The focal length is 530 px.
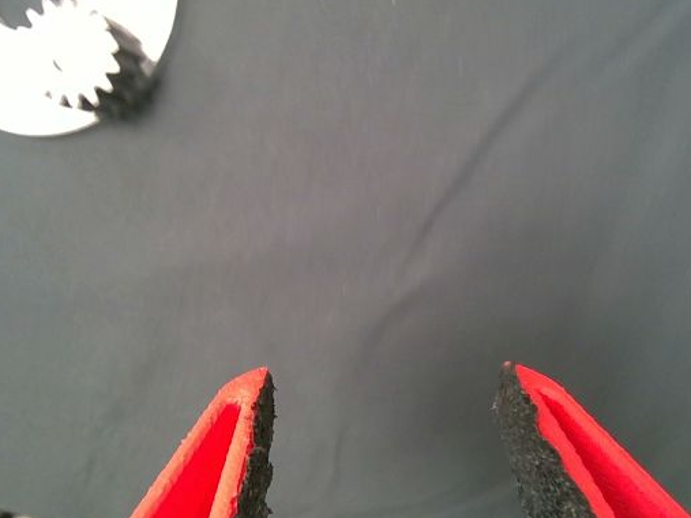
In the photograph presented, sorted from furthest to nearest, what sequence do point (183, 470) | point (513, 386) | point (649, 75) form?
point (649, 75) → point (513, 386) → point (183, 470)

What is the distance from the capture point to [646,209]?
22.3 cm

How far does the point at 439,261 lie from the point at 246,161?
97mm

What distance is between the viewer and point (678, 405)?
0.229 metres

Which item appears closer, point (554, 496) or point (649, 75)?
point (554, 496)

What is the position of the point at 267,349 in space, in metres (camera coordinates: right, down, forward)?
(-0.036, 0.042, 0.244)

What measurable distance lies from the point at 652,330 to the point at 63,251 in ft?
0.890

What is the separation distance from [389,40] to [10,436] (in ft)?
0.873

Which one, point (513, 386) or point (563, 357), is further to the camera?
point (563, 357)

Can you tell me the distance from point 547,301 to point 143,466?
0.207 metres

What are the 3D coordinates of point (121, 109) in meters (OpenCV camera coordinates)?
(-0.100, -0.067, 0.232)

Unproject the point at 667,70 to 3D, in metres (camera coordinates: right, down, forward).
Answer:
(0.133, -0.078, 0.217)

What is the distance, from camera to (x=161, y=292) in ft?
0.805

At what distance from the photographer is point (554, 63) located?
221 millimetres

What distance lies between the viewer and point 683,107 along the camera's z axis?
0.714ft

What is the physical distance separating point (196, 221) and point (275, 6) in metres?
0.102

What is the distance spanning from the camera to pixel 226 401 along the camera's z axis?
3.24 inches

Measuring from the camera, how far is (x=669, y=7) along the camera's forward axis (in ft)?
0.704

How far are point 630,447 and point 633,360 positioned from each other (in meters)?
0.040

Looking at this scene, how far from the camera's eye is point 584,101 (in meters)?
0.221

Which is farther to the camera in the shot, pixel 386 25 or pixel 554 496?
pixel 386 25

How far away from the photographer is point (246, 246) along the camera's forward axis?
24.0 cm

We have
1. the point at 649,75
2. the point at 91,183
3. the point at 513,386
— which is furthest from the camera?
the point at 91,183
